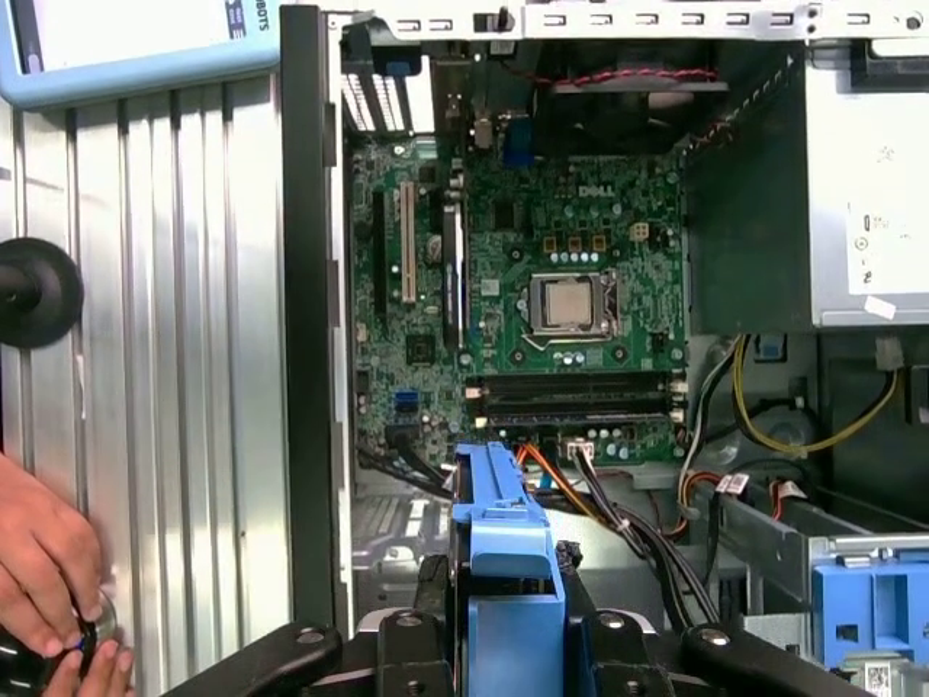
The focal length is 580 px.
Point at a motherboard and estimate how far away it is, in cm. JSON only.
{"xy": [520, 308], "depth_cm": 42.0}
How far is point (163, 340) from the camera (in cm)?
43.4
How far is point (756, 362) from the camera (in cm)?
43.7
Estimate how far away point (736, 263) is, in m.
0.36
